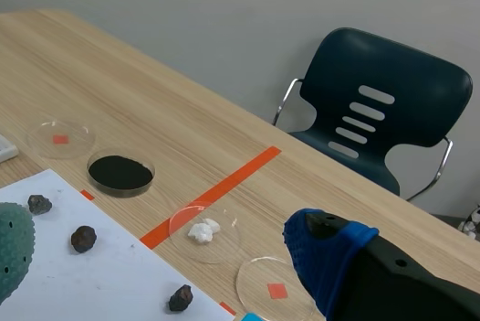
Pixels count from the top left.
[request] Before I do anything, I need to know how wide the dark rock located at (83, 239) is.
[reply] about 27 millimeters
